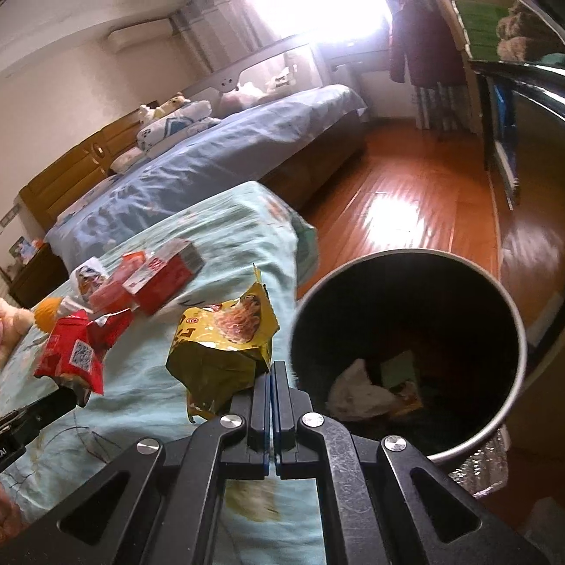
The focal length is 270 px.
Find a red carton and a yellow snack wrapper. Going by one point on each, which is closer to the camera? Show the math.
Red carton: pixel (174, 264), depth ≈ 26.4 cm
Yellow snack wrapper: pixel (220, 350), depth ≈ 10.2 cm
Depths: 10.2 < 26.4
Closer: yellow snack wrapper
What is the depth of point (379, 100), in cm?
176.0
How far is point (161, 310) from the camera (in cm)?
24.8
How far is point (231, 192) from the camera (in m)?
0.412
